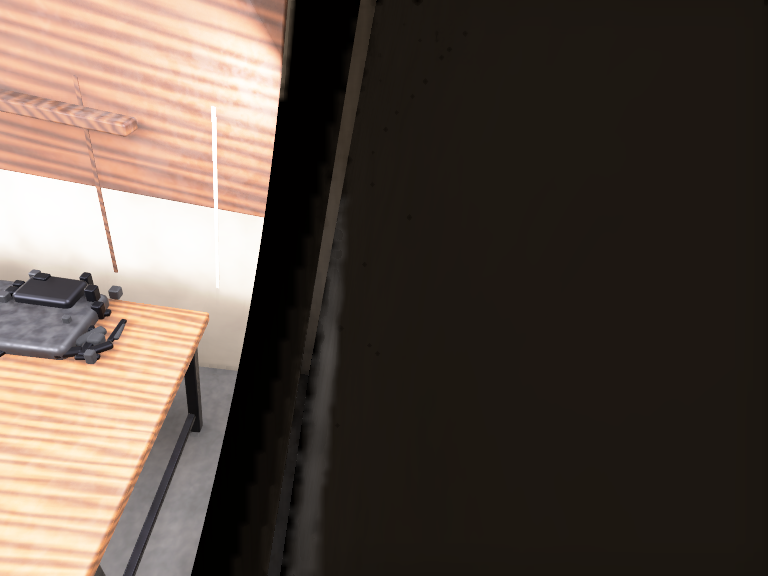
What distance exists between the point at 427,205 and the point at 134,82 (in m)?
1.778

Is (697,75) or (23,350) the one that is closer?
(697,75)

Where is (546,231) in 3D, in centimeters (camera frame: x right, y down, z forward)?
(4.3, -1.5, 10.6)

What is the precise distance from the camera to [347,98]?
5.796ft

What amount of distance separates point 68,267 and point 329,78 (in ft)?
9.045

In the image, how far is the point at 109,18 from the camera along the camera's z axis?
1.404m

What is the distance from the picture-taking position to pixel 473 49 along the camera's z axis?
0.196m

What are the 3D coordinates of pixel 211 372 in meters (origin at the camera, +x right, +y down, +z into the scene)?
(-1.169, 0.573, 2.720)

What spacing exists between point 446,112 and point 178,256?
227.8cm

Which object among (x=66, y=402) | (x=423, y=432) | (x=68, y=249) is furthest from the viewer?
(x=68, y=249)

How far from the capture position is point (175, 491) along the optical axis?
2.105m

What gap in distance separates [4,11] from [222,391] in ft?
6.778

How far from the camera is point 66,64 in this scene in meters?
1.485

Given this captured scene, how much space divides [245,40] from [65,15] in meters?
0.608

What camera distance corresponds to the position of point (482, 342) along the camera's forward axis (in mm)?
133

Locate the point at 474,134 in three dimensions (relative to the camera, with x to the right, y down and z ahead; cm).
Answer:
(3.9, -6.7, 17.5)

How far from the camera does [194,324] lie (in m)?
1.870

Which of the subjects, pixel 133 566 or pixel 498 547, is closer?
pixel 498 547

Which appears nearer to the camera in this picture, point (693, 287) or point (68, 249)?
point (693, 287)

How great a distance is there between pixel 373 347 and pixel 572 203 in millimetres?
263

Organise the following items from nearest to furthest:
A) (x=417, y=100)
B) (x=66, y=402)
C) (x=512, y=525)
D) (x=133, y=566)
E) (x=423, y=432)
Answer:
(x=512, y=525) → (x=423, y=432) → (x=417, y=100) → (x=66, y=402) → (x=133, y=566)

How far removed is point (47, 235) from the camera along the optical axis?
6.832 ft

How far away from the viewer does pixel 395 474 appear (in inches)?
8.34
